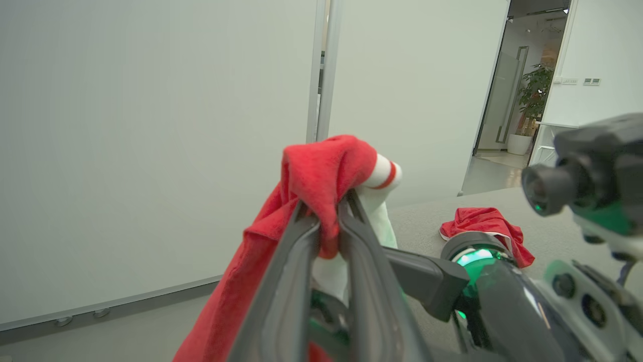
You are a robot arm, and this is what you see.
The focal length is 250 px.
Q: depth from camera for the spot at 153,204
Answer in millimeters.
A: The camera is 630 mm from the spot at 153,204.
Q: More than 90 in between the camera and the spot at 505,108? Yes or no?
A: yes
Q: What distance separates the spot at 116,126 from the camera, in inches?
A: Close to 21.4 in.
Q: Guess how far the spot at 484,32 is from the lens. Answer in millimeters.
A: The camera is 1121 mm from the spot at 484,32.
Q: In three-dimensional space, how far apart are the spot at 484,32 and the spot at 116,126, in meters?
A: Somewhere around 1.462 m.
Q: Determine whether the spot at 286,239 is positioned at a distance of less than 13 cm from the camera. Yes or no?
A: yes
